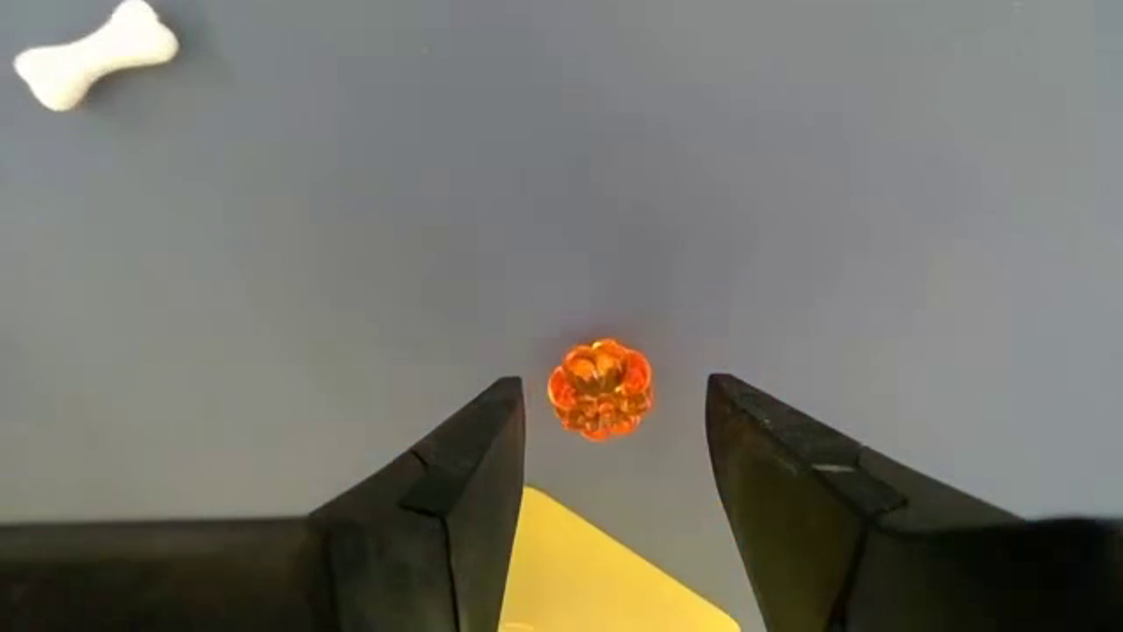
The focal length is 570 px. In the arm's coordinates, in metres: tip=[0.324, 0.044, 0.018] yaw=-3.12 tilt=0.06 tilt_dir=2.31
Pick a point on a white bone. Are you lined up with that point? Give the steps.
White bone: pixel (134, 43)
Spot straight below the gripper: (605, 368)
Offset right in the image: about -0.082 m
Offset up in the image: about 0.065 m
Image right, in the arm's axes = (cos(yaw), sin(yaw)) = (cos(-3.12), sin(-3.12)) = (-1.000, -0.022)
Image up, in the arm's axes = (-sin(yaw), cos(yaw)) = (0.022, -1.000)
Move = offset right * image right + offset up * image up = -0.082 * (-1.000, -0.022) + 0.065 * (0.022, -1.000) = (0.083, -0.063) m
Target = tip + move = (0.324, 0.044) + (0.083, -0.063) = (0.407, -0.019) m
Length of the move = sqrt(0.083^2 + (-0.063)^2) = 0.104 m
Lined up (within 0.02 m)? 0.104 >= 0.02, so no
